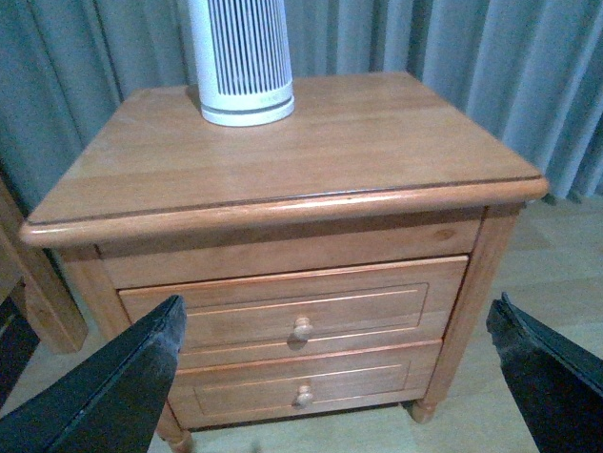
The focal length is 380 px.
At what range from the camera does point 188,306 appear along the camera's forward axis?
0.396m

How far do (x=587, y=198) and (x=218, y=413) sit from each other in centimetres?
113.6

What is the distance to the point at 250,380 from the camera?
1.640ft

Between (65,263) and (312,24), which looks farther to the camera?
(312,24)

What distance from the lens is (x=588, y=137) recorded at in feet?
3.125

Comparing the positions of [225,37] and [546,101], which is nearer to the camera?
[225,37]

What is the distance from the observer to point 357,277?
39.8cm

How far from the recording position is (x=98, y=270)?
35.5 cm

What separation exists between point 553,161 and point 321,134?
2.886 ft

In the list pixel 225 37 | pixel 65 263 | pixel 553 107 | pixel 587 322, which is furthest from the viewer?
pixel 553 107

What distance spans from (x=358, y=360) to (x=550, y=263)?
0.644m

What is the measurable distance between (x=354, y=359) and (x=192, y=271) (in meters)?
0.248

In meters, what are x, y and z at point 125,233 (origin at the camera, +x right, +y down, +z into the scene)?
(-0.148, 0.006, 0.319)

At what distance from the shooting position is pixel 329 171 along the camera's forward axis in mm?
362

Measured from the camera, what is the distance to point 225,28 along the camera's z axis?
1.390 ft

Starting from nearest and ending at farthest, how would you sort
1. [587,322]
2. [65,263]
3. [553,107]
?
[65,263], [587,322], [553,107]

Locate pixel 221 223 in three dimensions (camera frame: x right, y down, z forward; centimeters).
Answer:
(-6.7, -0.2, 32.1)

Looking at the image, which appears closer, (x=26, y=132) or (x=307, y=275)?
(x=307, y=275)

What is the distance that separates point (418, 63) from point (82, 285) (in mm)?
804

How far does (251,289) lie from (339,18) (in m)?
0.628

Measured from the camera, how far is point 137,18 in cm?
73.7

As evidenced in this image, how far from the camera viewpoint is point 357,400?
0.570m

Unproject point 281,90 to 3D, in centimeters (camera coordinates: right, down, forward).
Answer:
(-2.5, -17.1, 48.1)
